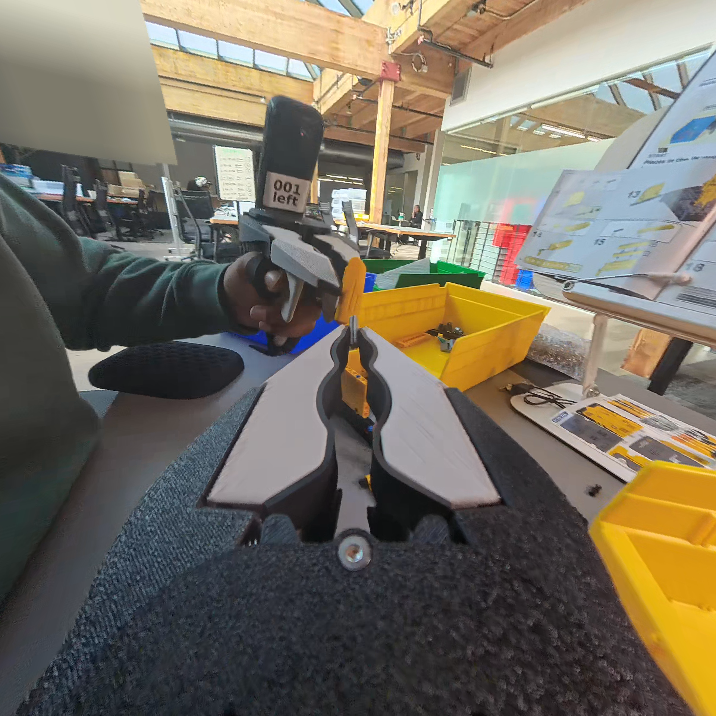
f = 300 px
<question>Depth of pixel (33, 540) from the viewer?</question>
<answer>~18.5 cm</answer>
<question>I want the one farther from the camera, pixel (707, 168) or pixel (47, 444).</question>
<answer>Pixel (707, 168)</answer>
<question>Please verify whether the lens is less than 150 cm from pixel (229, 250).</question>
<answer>No</answer>
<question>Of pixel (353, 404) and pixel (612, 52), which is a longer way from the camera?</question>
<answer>Pixel (612, 52)</answer>
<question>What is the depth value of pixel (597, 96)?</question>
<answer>~366.6 cm</answer>
